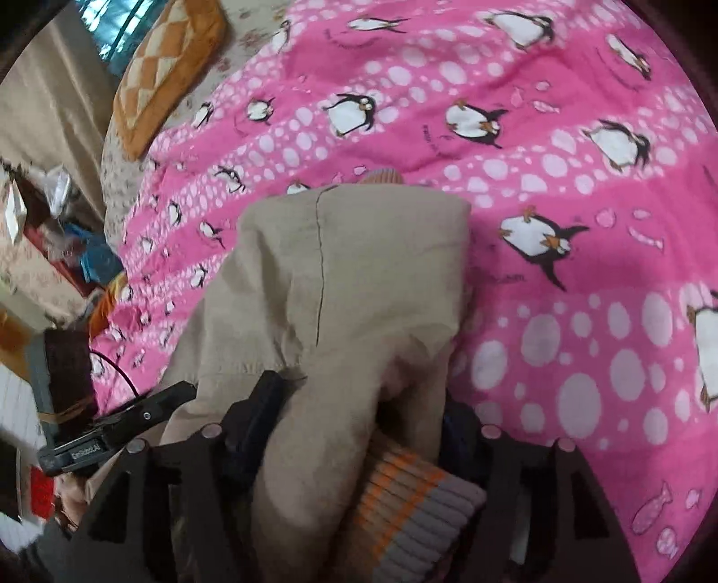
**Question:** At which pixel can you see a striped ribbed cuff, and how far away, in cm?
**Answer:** (418, 507), 5.6 centimetres

